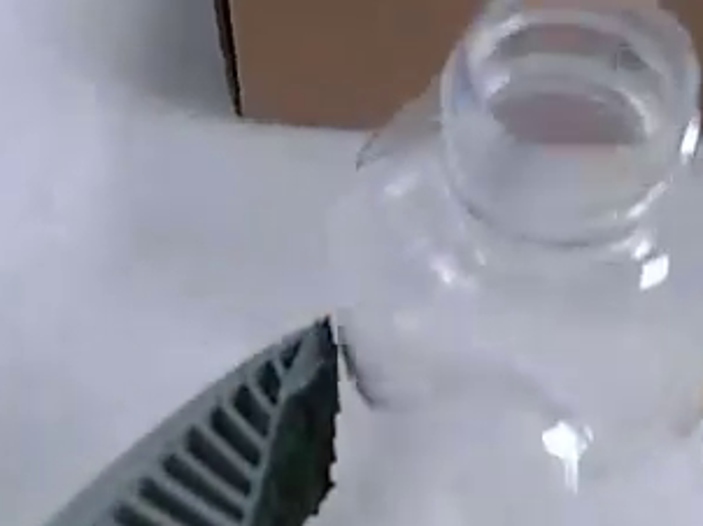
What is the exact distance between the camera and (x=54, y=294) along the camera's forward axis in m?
0.20

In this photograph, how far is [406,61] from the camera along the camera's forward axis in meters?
0.21

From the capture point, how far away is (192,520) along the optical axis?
100 millimetres

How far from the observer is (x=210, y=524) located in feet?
0.32

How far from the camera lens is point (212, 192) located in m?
0.22

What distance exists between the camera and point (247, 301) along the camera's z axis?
8.08 inches

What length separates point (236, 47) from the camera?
0.21 metres

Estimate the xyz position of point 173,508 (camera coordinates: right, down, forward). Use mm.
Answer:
(-16, 23, 101)

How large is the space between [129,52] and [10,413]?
8.6 cm

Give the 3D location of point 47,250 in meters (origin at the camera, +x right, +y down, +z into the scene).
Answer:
(-0.059, -0.003, 0.210)

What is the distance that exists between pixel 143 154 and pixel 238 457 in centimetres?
12.7

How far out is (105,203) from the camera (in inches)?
8.49

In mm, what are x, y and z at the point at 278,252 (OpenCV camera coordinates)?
(-15, -2, 212)

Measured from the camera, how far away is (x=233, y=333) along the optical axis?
0.20m
